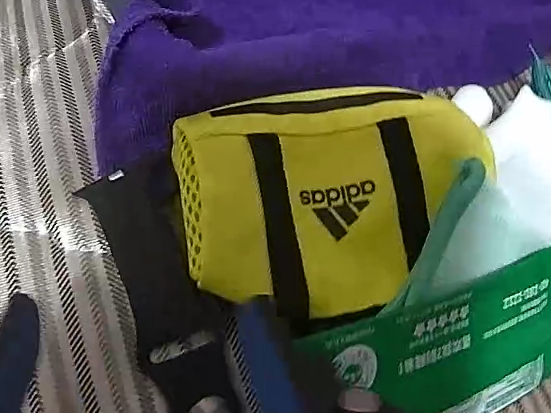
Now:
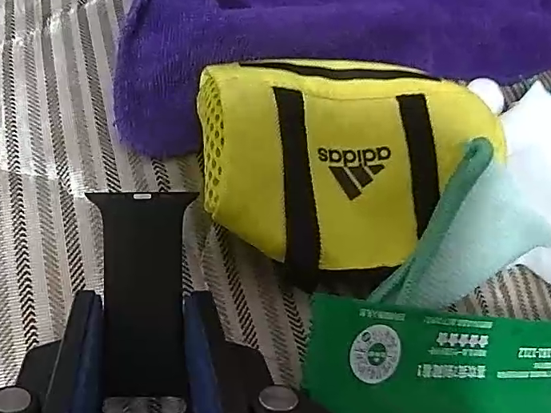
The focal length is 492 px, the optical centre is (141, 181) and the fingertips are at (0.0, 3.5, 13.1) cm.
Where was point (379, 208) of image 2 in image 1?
[367, 245]
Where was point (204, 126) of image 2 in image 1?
[181, 186]
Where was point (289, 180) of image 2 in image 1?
[271, 232]
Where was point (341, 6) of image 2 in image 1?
[318, 29]
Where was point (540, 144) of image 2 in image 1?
[530, 148]
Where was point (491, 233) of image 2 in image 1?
[485, 254]
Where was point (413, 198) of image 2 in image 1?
[401, 231]
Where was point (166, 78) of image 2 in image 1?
[146, 124]
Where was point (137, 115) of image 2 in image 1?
[120, 163]
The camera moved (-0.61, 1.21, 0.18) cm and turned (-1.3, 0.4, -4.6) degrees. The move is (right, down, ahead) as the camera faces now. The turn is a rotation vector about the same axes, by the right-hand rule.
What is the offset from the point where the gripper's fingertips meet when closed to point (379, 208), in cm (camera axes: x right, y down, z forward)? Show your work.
Same point in image 1: (367, 245)
Lens distortion: too large to triangulate
Depth by eye ≈ 14.2 cm
Right of the camera ≈ 7.5 cm
Down from the camera ≈ 0.9 cm
From the fingertips = (right, down, depth) − fingertips = (7.5, 0.9, 14.2) − (0.0, 3.5, 13.1) = (7.5, -2.6, 1.1) cm
Would closing now pinch that exact spot? no
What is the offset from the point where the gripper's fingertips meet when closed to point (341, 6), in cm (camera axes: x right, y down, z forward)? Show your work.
Same point in image 1: (318, 29)
Lens distortion: too large to triangulate
Depth by eye ≈ 16.1 cm
Right of the camera ≈ 7.3 cm
Down from the camera ≈ -6.4 cm
From the fingertips = (right, down, depth) − fingertips = (7.3, -6.4, 16.1) − (0.0, 3.5, 13.1) = (7.3, -9.9, 3.0) cm
Would closing now pinch that exact spot? no
